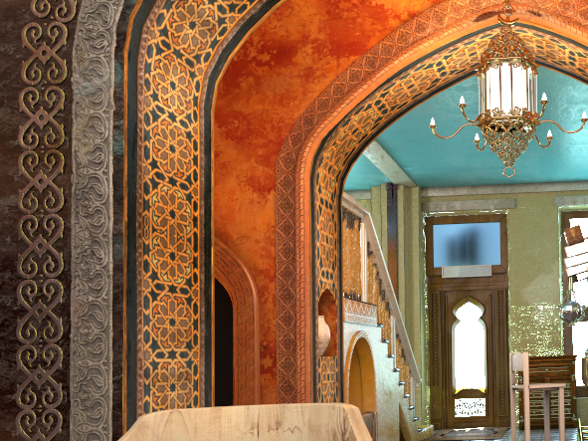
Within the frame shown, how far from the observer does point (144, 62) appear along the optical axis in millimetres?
5356

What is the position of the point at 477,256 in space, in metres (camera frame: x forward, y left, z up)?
(15.42, -3.24, -0.61)

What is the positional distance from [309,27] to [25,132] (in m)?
3.68

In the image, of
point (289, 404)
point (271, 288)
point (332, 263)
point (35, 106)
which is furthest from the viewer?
point (332, 263)

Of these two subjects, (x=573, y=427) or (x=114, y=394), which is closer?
(x=114, y=394)

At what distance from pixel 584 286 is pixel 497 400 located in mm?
2604

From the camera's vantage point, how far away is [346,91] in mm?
8152

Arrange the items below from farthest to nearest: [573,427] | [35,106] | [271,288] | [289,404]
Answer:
[573,427]
[271,288]
[35,106]
[289,404]

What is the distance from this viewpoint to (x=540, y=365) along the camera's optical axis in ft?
46.0

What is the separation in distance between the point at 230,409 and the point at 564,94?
8.67m

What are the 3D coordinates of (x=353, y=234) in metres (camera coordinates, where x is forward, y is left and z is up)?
(10.06, -0.66, -0.15)

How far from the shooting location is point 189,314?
223 inches

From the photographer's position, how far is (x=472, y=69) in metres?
8.82

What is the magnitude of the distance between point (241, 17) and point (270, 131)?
236cm

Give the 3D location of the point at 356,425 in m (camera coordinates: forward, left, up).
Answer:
(2.06, -0.15, -0.49)

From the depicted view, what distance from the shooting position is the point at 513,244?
15090mm

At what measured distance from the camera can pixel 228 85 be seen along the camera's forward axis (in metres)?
8.51

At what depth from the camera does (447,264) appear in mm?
15575

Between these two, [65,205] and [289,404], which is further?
[65,205]

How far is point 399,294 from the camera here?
1503 centimetres

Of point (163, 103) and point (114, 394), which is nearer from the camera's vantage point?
point (114, 394)

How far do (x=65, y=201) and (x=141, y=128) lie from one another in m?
0.56

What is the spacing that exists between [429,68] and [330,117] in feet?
3.68
